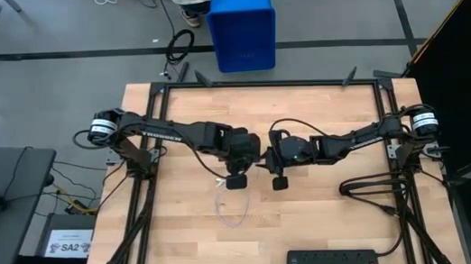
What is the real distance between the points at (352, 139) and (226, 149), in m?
0.328
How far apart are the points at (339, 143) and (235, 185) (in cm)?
31.6
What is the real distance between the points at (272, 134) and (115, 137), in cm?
42.9
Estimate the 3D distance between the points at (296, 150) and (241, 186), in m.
0.193
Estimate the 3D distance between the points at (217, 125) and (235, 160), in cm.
13.7
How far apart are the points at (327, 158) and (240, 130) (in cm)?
27.5
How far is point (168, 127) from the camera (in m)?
0.683
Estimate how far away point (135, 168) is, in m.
0.890
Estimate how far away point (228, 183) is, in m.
0.830
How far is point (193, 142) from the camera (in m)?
0.686
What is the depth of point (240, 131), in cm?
88.4
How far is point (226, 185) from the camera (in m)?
0.832
